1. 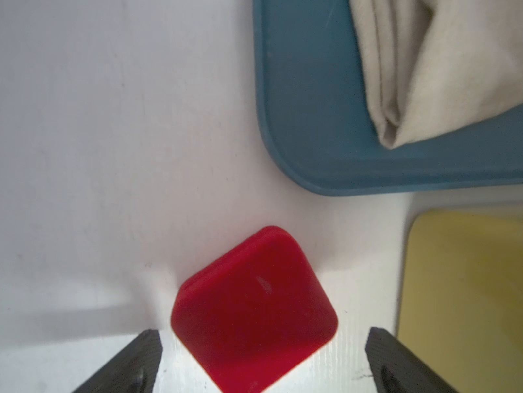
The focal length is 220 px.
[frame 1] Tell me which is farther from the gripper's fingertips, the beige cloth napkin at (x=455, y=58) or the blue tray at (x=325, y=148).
The beige cloth napkin.
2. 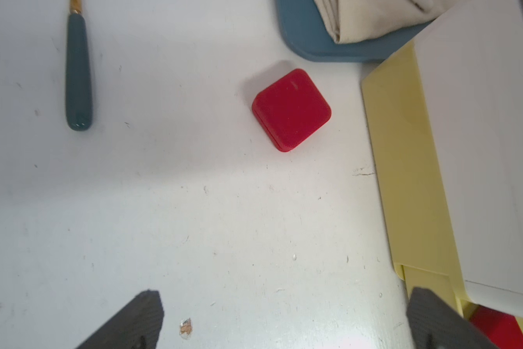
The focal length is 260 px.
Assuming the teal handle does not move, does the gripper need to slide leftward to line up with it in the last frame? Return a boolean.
True
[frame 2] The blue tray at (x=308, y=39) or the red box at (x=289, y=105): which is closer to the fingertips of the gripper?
The red box.
